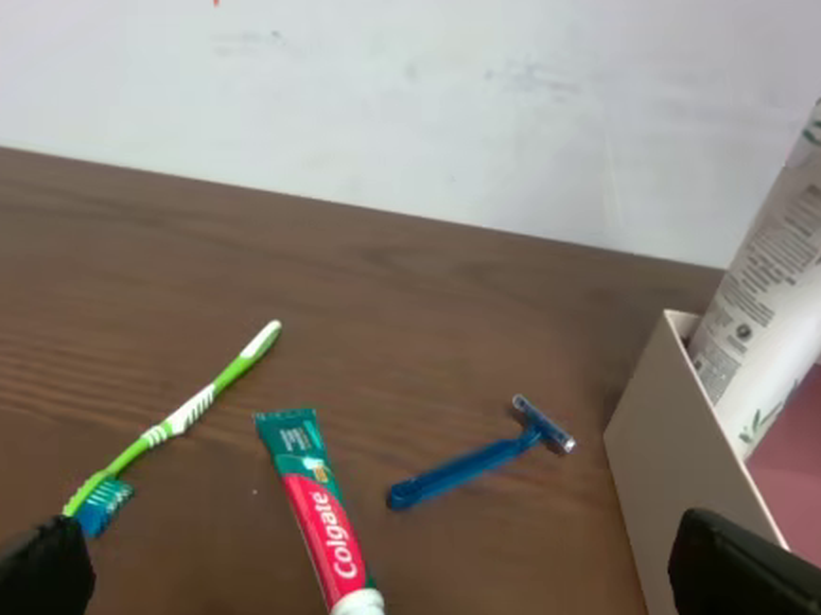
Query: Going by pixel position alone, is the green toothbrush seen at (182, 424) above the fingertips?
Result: Yes.
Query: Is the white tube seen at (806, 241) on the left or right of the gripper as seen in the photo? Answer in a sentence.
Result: Compared with the jaws, the white tube seen at (806, 241) is off to the right.
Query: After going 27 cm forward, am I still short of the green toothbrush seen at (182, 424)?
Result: no
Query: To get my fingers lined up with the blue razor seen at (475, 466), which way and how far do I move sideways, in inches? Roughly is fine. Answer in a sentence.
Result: To line the gripper up with the blue razor seen at (475, 466), it needs to move 2 in to the right.
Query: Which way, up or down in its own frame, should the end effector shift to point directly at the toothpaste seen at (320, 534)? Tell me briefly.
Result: Go down.
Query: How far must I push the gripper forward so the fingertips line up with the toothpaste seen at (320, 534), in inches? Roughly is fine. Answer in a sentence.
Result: Ignoring sideways offset, the toothpaste seen at (320, 534) is ahead of the fingertips along the gripper's axis by 5 in.
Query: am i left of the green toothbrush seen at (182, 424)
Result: no
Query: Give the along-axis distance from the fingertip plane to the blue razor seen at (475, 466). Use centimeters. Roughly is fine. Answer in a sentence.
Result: Along the gripper's pointing direction, the blue razor seen at (475, 466) lies ahead of the fingertips by 19 cm.
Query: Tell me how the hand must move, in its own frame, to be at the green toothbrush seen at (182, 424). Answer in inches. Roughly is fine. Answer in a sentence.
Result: The gripper should go 4 in to the left, 5 in down and 8 in forward.
